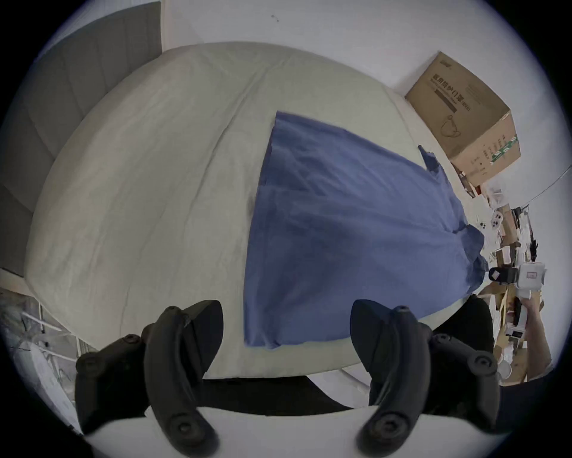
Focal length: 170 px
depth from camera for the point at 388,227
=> 23.7 centimeters.
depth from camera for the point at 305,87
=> 33.6 centimeters.
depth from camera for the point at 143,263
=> 14.5 centimeters.
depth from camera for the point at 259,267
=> 17.7 centimeters.
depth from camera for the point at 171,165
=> 18.8 centimeters.
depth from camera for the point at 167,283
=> 14.7 centimeters.
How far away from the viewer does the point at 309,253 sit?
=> 19.5 centimeters.
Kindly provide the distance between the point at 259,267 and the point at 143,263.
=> 13.6 centimeters.
